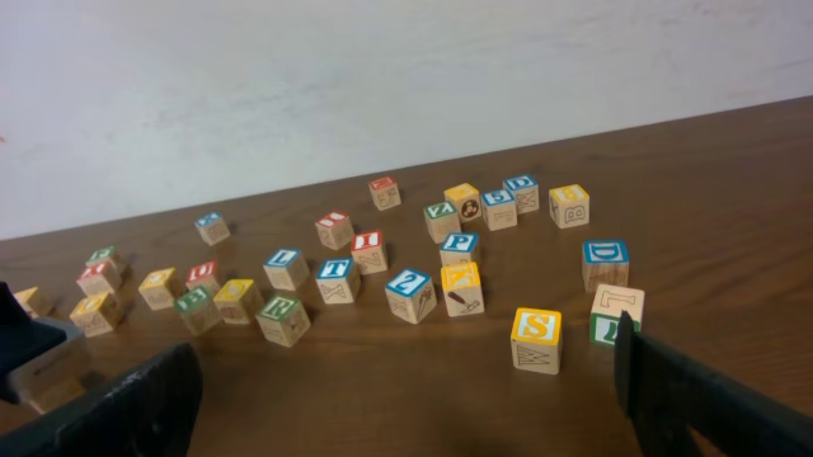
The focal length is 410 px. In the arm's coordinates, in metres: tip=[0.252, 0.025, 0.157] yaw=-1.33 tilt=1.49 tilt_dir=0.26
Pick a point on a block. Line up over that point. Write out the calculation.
Block: at (537, 323)
Going straight down, the gripper lands: below the image
Error right in the image ≈ 0.062 m
Error up in the image ≈ 0.145 m
Image right, in the arm's axes = (cos(yaw), sin(yaw)) = (cos(-1.33), sin(-1.33)) = (0.238, -0.971)
Image up, in the arm's axes = (-sin(yaw), cos(yaw)) = (0.971, 0.238)
Move = error right × image right + error up × image up = 0.062 × (0.238, -0.971) + 0.145 × (0.971, 0.238) = (0.156, -0.026) m
Target = tip + move = (0.252, 0.025) + (0.156, -0.026) = (0.408, -0.001) m
Length of the move = √(0.156² + (-0.026)²) = 0.158 m
Lined up before the move (within 0.02 m)? 0.158 ≥ 0.02, so no
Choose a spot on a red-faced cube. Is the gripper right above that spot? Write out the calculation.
Red-faced cube: at (369, 251)
Going straight down, the gripper lands: below the image
Error right in the image ≈ -0.065 m
Error up in the image ≈ 0.273 m
Image right, in the arm's axes = (cos(yaw), sin(yaw)) = (cos(-1.33), sin(-1.33)) = (0.238, -0.971)
Image up, in the arm's axes = (-sin(yaw), cos(yaw)) = (0.971, 0.238)
Move = error right × image right + error up × image up = -0.065 × (0.238, -0.971) + 0.273 × (0.971, 0.238) = (0.250, 0.128) m
Target = tip + move = (0.252, 0.025) + (0.250, 0.128) = (0.502, 0.153) m
Length of the move = √(0.250² + 0.128²) = 0.281 m
Lined up (within 0.02 m)? 0.281 ≥ 0.02, so no
